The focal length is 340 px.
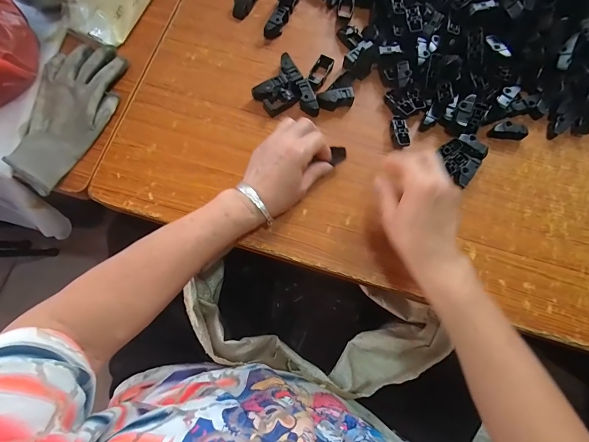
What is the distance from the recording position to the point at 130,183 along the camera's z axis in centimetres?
44.1

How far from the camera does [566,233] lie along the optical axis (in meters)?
0.434

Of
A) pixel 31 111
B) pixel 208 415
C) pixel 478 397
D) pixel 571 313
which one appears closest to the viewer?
pixel 208 415

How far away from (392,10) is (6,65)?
0.515 m

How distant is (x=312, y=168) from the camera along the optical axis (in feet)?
1.384

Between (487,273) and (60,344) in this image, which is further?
(487,273)

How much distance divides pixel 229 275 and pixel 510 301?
41.6 cm

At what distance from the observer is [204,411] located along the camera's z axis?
0.863ft

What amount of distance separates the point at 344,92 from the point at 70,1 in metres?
0.402

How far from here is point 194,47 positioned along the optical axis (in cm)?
49.8

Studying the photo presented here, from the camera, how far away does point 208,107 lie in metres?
0.474

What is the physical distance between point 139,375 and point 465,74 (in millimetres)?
598

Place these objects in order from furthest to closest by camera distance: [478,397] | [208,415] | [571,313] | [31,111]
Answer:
1. [31,111]
2. [571,313]
3. [478,397]
4. [208,415]

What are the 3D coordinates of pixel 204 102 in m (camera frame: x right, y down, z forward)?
(-0.126, -0.166, 0.475)

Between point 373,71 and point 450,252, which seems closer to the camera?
point 450,252

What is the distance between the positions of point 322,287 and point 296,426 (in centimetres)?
29.2

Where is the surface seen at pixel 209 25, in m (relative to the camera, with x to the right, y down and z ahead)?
(-0.127, -0.292, 0.506)

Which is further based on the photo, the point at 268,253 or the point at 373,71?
the point at 373,71

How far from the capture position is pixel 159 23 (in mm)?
518

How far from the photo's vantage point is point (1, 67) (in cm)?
43.0

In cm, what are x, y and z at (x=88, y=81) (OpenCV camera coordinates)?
(-27.9, -18.9, 45.8)

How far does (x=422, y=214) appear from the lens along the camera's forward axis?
1.076ft

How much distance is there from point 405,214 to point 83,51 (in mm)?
485
